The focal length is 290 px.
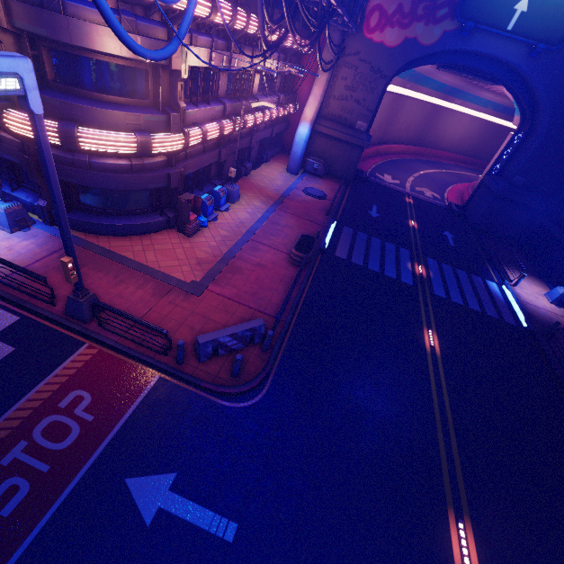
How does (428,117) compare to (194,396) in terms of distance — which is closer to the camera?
(194,396)

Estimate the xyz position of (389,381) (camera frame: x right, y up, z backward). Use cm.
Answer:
(420, -393, -1129)

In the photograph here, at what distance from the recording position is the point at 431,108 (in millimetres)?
46776

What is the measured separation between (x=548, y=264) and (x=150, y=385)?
2958cm

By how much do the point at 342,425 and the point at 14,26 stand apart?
16083mm

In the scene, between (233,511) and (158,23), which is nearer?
(233,511)

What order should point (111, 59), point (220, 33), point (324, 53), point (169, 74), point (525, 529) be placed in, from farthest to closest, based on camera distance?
point (324, 53) → point (220, 33) → point (169, 74) → point (111, 59) → point (525, 529)

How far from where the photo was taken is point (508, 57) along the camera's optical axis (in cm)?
2125

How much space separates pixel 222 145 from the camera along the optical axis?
1773 centimetres

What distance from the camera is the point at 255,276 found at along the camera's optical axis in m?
13.9

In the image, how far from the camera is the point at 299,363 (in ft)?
35.7

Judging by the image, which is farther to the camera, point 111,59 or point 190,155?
point 190,155

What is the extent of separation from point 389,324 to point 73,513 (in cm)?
1282

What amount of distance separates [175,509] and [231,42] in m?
19.0

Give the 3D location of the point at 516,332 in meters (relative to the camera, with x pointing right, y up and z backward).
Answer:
(13.22, -2.85, -16.26)

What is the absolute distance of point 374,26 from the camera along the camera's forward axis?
73.6ft

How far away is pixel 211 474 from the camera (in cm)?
749

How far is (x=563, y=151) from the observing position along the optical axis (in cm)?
2319

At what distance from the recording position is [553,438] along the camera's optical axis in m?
11.2

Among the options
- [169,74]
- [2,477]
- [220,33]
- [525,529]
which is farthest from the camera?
[220,33]

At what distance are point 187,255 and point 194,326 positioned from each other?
177 inches

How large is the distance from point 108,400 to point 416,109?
176ft

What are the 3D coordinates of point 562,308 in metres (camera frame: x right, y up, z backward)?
(19.00, -1.78, -19.59)
